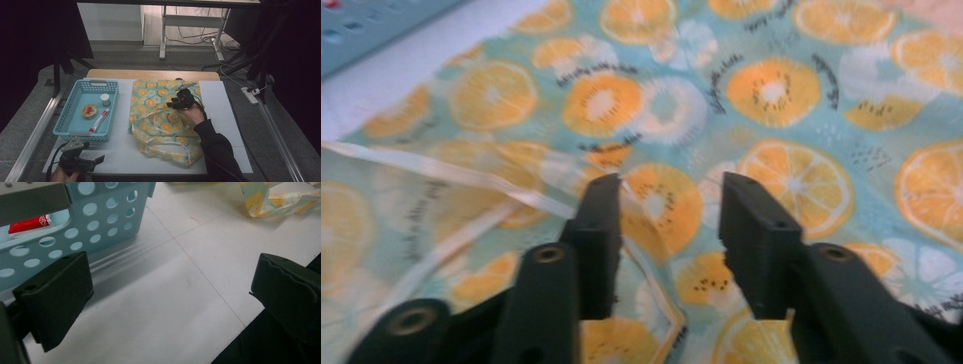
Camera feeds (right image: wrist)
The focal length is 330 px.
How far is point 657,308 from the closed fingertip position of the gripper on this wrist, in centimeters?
5.1

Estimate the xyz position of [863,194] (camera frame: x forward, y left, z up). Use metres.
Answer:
(0.146, -0.099, -0.006)

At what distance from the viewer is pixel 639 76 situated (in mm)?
197

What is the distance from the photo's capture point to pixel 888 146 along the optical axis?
0.504 feet

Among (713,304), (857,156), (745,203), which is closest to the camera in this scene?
(745,203)

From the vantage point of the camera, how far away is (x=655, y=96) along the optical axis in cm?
18.8

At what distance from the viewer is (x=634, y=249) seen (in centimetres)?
14.7

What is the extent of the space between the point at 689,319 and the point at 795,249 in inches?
2.85

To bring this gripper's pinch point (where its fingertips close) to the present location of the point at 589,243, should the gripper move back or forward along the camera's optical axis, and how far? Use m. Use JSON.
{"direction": "back", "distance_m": 0.038}

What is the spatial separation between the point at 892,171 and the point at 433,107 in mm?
251

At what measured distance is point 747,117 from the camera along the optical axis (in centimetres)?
17.2

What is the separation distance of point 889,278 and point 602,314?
0.392 feet

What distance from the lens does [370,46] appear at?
0.24 meters

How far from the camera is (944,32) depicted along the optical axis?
0.17 meters

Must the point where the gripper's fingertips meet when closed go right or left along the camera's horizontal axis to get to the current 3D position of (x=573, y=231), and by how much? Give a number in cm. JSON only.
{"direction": "left", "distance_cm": 2.4}

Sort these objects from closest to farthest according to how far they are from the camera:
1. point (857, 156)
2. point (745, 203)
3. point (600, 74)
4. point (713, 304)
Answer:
point (745, 203), point (713, 304), point (857, 156), point (600, 74)

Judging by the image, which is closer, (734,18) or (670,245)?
(670,245)

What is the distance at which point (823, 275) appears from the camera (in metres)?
0.06

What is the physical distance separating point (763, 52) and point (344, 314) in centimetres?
25.0

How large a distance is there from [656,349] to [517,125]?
0.455 ft

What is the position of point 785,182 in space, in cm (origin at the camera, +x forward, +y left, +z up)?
(15.3, -6.7, -0.1)

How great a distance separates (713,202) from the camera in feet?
0.50

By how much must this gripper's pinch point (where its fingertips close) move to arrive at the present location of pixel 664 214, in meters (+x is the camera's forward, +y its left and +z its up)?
(0.041, -0.002, -0.009)

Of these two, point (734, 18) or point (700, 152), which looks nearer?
point (700, 152)

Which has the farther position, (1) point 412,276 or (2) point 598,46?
(2) point 598,46

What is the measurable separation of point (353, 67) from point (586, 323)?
0.844ft

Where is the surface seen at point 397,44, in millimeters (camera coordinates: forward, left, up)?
(246, 184, 103)
